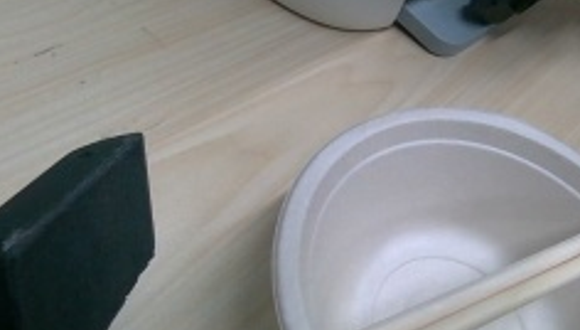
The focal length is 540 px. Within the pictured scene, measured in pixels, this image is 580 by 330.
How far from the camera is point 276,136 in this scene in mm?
235

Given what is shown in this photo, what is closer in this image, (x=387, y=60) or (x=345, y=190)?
(x=345, y=190)

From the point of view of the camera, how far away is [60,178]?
7.8 centimetres

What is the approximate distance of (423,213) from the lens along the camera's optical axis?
0.205m

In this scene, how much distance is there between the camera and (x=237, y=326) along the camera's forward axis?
0.184 meters

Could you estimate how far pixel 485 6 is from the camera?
0.906 feet

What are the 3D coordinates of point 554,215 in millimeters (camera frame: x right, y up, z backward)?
(98, -19, -192)

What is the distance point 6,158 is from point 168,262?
76 mm

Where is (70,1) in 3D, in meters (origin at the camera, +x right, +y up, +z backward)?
(-0.109, 0.082, -0.271)

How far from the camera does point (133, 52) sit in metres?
0.255

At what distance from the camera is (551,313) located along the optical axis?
0.631 ft

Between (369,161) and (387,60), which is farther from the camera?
(387,60)

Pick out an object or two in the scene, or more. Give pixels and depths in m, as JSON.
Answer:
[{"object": "grey pedal", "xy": [441, 20], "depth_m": 0.285}]

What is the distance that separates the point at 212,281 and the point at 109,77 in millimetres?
109

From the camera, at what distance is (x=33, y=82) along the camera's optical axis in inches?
9.26

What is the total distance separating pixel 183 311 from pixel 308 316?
0.193ft

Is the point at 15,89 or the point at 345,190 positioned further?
the point at 15,89

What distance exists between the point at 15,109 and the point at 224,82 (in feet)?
0.282
